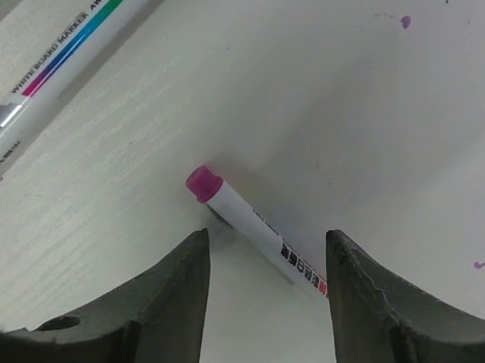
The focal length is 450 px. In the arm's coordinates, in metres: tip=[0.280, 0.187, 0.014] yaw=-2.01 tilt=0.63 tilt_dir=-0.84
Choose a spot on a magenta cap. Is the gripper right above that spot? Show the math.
Magenta cap: pixel (204, 183)
Spot straight below the gripper: (266, 239)
Offset right in the picture ≈ -0.020 m
Offset up in the picture ≈ 0.021 m
Picture right, in the arm's axes = (cos(yaw), sin(yaw)) = (cos(-2.01), sin(-2.01)) = (-0.425, -0.905)
Picture up, in the arm's axes = (-sin(yaw), cos(yaw)) = (0.905, -0.425)
Move = offset right * picture right + offset up * picture up = -0.020 * (-0.425, -0.905) + 0.021 * (0.905, -0.425) = (0.028, 0.009) m
New position = tip + move = (0.280, 0.187) + (0.028, 0.009) = (0.308, 0.196) m
Distance to move = sqrt(0.028^2 + 0.009^2) = 0.029 m
Lined up (within 0.02 m)? 0.029 >= 0.02, so no
